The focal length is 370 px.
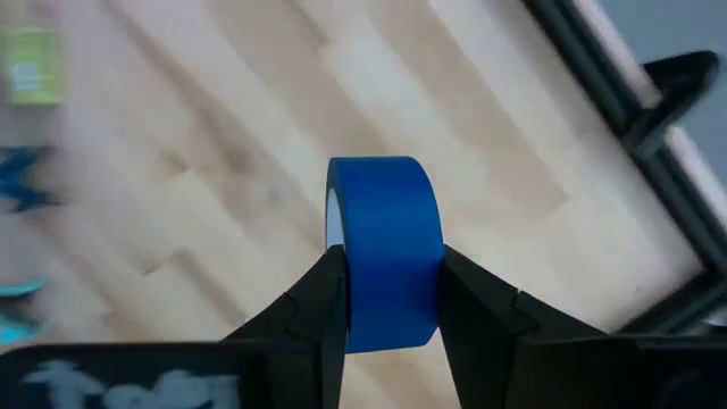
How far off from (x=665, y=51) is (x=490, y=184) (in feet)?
0.532

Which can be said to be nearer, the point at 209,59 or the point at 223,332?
the point at 209,59

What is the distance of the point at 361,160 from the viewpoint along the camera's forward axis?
4.72 inches

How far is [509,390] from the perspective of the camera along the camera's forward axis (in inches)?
2.53

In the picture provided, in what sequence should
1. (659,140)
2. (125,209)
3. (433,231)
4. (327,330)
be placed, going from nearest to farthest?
1. (327,330)
2. (433,231)
3. (659,140)
4. (125,209)

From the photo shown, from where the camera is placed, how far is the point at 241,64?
0.905 feet

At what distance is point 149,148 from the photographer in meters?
0.286

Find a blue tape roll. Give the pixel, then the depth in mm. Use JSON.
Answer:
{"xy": [384, 215], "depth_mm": 100}

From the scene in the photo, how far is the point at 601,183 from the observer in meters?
0.307

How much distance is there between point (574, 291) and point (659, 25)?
22.0 centimetres

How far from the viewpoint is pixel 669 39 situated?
27.6 cm

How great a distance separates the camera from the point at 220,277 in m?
0.312

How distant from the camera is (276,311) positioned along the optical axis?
6.7cm

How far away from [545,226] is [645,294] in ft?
0.385

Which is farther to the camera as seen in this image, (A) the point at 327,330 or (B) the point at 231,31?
(B) the point at 231,31

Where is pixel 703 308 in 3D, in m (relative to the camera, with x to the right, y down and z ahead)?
(0.283, 0.086, 0.303)

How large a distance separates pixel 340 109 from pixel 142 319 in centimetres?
24.5

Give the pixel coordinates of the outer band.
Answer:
[387, 301]

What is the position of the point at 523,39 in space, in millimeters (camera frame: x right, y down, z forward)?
(121, -125, 276)
